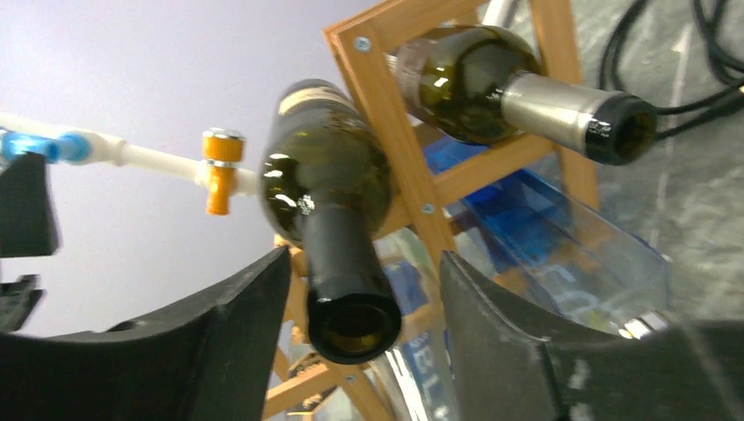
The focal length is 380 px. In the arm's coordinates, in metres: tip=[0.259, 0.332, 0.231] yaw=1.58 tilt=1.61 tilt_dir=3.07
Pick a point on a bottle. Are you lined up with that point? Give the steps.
Bottle: pixel (324, 179)
Going straight down, the gripper lands at: (364, 256)
Gap right in the picture ≈ -0.003 m
Gap up in the picture ≈ 0.039 m
Picture right, in the arm's axes = (cos(yaw), sin(yaw)) = (cos(1.58), sin(1.58)) = (-0.009, 1.000)
Picture up, in the arm's axes = (-sin(yaw), cos(yaw)) = (-1.000, -0.009)
Move = gap right × picture right + gap up × picture up = -0.003 × (-0.009, 1.000) + 0.039 × (-1.000, -0.009) = (-0.039, -0.003) m
Goal = tip + move = (0.259, 0.332) + (-0.039, -0.003) = (0.220, 0.329) m
Length of the move = √((-0.039)² + (-0.003)²) = 0.039 m
Lined up (within 0.02 m)? 0.039 ≥ 0.02, so no
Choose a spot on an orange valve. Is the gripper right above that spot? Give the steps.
Orange valve: pixel (223, 140)
Going straight down, the gripper lands at: (364, 256)
Gap right in the picture ≈ -0.143 m
Gap up in the picture ≈ 0.214 m
Picture right, in the arm's axes = (cos(yaw), sin(yaw)) = (cos(1.58), sin(1.58)) = (-0.009, 1.000)
Picture up, in the arm's axes = (-sin(yaw), cos(yaw)) = (-1.000, -0.009)
Move = gap right × picture right + gap up × picture up = -0.143 × (-0.009, 1.000) + 0.214 × (-1.000, -0.009) = (-0.213, -0.145) m
Goal = tip + move = (0.259, 0.332) + (-0.213, -0.145) = (0.046, 0.187) m
Length of the move = √((-0.213)² + (-0.145)²) = 0.258 m
Lined up (within 0.02 m)? 0.258 ≥ 0.02, so no
